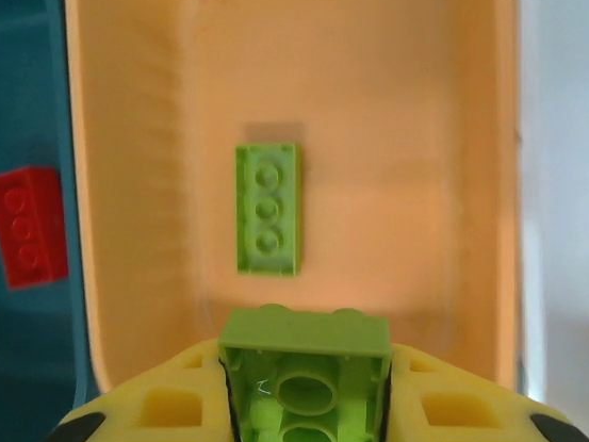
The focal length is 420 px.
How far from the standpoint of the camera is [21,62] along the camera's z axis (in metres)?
0.25

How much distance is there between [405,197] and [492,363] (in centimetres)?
8.3

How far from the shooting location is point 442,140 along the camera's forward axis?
0.609 feet

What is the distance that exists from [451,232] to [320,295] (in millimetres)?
71

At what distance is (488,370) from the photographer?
0.460ft

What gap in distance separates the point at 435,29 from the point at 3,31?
247 mm

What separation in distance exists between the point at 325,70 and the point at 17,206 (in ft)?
0.60

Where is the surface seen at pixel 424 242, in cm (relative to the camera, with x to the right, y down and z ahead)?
(6.1, 1.0, 19.3)

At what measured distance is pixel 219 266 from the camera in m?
0.22

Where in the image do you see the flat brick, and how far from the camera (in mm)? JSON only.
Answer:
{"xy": [267, 210], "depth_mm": 205}

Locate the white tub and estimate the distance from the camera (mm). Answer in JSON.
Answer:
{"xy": [577, 118], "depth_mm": 169}

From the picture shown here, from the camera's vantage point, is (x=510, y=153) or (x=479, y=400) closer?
(x=479, y=400)

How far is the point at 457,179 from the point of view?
185 mm

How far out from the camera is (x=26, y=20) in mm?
242

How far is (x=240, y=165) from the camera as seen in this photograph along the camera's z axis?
0.673ft

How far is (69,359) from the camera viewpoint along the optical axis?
0.26 m

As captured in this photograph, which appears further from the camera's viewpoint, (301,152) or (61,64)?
(301,152)

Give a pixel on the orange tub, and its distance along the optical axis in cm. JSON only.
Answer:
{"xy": [418, 118], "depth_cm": 18.8}

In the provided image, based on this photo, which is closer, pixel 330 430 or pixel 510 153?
pixel 330 430

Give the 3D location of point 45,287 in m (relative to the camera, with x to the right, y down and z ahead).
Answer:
(-0.153, 0.041, 0.264)
